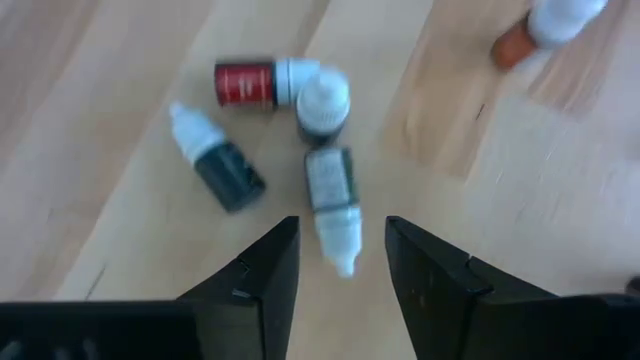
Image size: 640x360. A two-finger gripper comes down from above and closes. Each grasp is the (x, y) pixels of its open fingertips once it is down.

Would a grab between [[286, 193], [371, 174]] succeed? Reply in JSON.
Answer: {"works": true}

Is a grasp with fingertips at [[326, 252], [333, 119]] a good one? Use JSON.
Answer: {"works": false, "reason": "too_narrow"}

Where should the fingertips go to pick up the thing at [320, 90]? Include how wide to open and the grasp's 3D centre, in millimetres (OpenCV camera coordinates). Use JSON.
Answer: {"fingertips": [[278, 192], [379, 176]], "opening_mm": 40, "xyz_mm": [5, 2, 128]}

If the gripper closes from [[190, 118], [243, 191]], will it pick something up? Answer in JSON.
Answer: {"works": false, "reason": "too_narrow"}

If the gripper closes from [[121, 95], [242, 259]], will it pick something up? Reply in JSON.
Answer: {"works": false, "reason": "slips"}

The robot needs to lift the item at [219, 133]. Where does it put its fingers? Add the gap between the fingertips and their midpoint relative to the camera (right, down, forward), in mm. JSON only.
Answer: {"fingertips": [[173, 185], [257, 125]], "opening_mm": 41, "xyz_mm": [-41, -10, 131]}

